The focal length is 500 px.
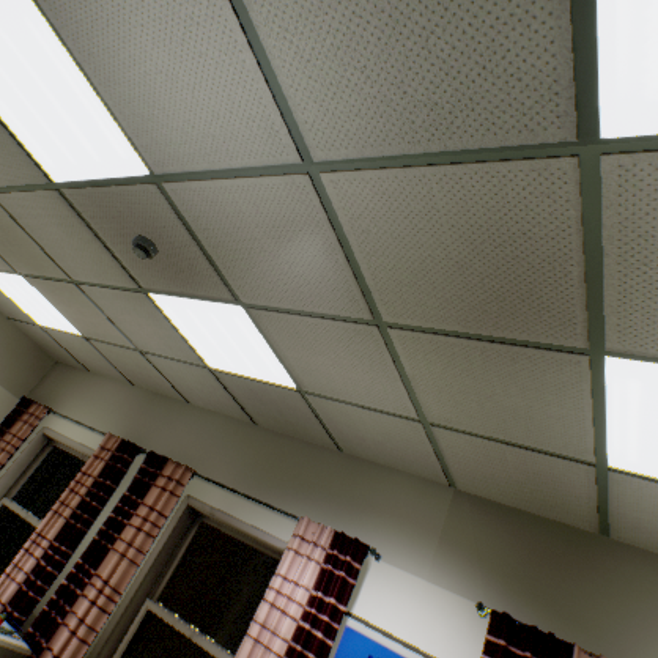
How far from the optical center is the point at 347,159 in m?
1.92

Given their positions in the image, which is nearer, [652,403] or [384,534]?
[652,403]

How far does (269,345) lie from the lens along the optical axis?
11.7 ft

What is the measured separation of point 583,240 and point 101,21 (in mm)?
1997

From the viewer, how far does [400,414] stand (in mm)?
3514

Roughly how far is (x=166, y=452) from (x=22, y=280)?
231 cm

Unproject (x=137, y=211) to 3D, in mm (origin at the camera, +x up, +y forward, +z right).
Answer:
(705, 2879, -1145)

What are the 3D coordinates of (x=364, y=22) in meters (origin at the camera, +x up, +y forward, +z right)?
(0.92, 1.44, 0.10)

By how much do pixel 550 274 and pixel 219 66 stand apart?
1472mm

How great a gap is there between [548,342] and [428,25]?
1.43 m

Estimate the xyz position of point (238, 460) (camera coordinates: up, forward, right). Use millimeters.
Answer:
(-1250, 4986, -897)

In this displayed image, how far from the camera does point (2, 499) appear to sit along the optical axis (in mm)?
5934

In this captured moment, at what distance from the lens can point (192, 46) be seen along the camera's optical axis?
176 cm

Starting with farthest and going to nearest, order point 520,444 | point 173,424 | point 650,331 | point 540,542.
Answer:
point 173,424
point 540,542
point 520,444
point 650,331

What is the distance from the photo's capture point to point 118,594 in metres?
4.38

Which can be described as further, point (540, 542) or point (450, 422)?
point (540, 542)

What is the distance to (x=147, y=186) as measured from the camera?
2.63 meters

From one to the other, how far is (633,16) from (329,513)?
3.94m

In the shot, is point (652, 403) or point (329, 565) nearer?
point (652, 403)

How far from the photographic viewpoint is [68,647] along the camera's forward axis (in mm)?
4150

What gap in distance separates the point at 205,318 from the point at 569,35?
2924 millimetres

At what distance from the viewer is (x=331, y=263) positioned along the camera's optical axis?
8.11 feet

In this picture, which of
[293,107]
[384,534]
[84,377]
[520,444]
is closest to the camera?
[293,107]
